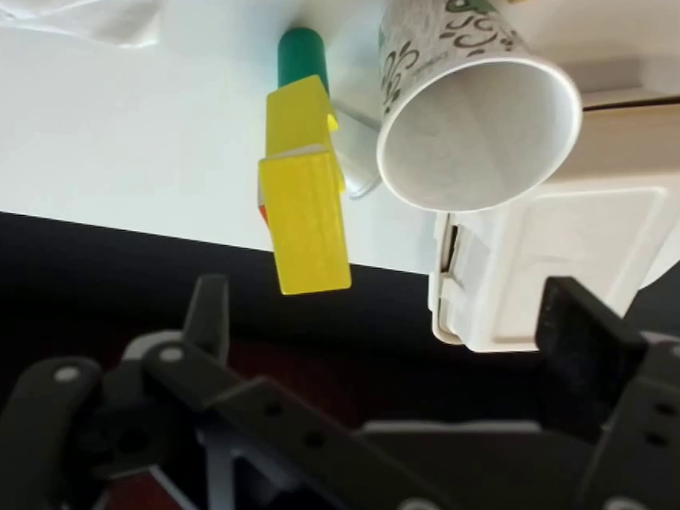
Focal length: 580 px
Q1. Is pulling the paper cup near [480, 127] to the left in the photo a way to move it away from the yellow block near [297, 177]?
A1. no

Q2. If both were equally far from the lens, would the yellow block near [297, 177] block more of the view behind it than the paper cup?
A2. no

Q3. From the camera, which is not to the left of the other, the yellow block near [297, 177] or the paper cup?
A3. the paper cup

